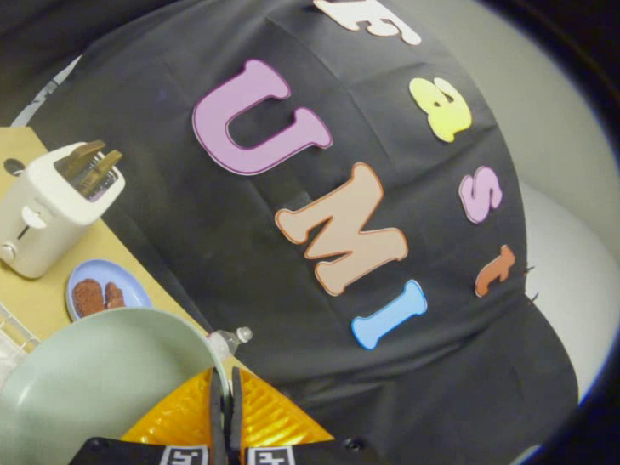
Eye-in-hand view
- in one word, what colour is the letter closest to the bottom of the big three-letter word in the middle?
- blue
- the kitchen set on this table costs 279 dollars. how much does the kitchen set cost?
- it costs 279 dollars.
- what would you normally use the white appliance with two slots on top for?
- toasting bread
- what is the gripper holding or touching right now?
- the rim of a pale green bowl
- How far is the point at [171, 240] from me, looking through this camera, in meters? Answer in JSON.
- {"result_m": 0.649}
